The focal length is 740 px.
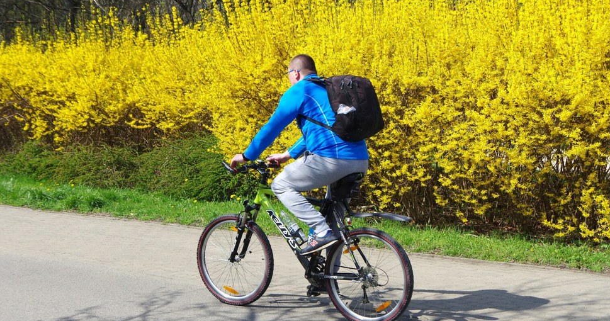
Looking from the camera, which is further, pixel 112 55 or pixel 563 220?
pixel 112 55

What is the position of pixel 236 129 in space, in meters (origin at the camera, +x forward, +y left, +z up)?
(10.23, 0.94, 0.42)

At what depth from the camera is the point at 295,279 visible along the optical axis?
6.50 meters

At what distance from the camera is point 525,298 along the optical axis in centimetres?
558

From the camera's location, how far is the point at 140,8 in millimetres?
21658

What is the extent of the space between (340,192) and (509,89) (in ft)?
9.30

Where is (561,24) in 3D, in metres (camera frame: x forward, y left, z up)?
(7.39, -2.57, 1.37)

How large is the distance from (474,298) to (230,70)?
19.7 feet

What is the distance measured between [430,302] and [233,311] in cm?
148

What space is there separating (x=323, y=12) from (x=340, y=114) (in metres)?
5.53

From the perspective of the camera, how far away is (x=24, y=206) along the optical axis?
11283mm

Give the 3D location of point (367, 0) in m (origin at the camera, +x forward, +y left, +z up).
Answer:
(9.29, -0.78, 2.01)

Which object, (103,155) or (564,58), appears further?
(103,155)

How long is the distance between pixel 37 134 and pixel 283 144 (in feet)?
24.4

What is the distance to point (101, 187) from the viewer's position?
13025 millimetres

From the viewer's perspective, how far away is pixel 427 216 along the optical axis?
29.1 feet

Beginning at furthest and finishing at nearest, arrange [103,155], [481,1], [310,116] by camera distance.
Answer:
1. [103,155]
2. [481,1]
3. [310,116]

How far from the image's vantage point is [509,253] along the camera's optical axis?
7.07 meters

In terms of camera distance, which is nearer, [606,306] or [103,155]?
[606,306]

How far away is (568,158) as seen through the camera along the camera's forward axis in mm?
7512

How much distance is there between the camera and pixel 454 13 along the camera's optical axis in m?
8.56

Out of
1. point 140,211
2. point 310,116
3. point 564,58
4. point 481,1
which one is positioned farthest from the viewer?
point 140,211

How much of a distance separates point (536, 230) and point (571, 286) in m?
2.40
